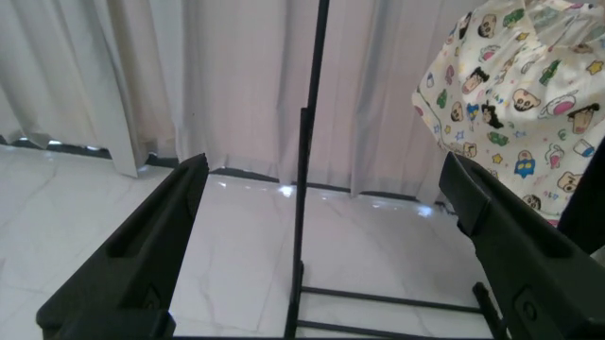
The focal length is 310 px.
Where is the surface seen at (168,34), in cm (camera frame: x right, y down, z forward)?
(-59.6, -62.7, 136.4)

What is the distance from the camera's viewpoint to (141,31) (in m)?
1.413

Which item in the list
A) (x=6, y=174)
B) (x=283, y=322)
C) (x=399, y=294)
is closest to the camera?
(x=283, y=322)

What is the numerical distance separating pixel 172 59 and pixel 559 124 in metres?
1.450

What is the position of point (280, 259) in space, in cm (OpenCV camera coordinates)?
(-8.5, 36.0, 127.1)

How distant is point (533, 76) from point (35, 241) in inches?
69.52

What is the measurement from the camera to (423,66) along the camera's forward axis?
1.383 m

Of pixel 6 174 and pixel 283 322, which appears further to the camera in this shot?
pixel 6 174

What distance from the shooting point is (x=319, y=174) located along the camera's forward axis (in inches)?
67.88

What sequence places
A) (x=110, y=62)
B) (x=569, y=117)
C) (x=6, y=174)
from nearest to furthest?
(x=569, y=117) → (x=110, y=62) → (x=6, y=174)

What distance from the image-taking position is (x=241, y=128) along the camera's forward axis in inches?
64.90

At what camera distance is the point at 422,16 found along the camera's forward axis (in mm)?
1294

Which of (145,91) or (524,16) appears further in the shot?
(145,91)

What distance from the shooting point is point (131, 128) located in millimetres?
1598

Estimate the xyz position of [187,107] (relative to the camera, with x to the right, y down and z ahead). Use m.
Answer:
(-0.571, -0.333, 1.536)

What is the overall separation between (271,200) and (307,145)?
0.875m

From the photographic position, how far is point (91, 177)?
1653mm

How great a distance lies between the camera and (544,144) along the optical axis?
2.079 ft

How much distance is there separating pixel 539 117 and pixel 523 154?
12.1 centimetres

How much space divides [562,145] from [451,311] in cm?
76.2

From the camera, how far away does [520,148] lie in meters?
0.678

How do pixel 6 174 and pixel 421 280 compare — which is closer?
pixel 421 280

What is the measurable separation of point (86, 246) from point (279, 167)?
94.5cm
